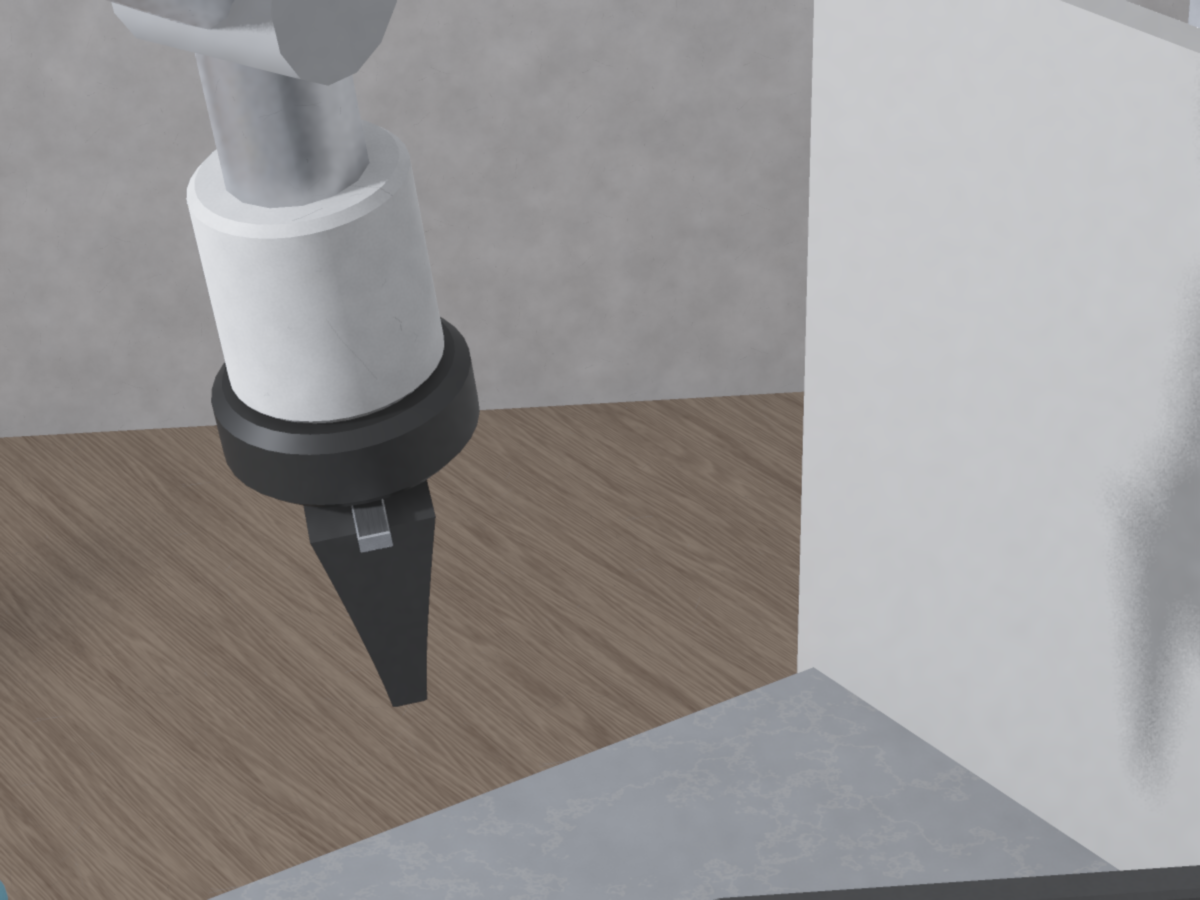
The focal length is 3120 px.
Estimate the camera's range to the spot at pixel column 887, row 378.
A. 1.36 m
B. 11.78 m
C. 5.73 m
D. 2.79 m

A.

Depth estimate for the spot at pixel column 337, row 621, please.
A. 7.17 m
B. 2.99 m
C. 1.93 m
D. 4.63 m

B.

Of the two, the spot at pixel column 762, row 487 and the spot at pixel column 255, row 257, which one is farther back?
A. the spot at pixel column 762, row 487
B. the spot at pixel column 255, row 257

A.

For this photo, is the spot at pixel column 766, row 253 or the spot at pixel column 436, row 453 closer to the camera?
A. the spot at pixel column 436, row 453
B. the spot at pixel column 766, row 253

A.

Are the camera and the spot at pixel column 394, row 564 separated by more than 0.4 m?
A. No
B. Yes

B.

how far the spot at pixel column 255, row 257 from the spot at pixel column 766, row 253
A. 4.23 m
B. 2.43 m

B.

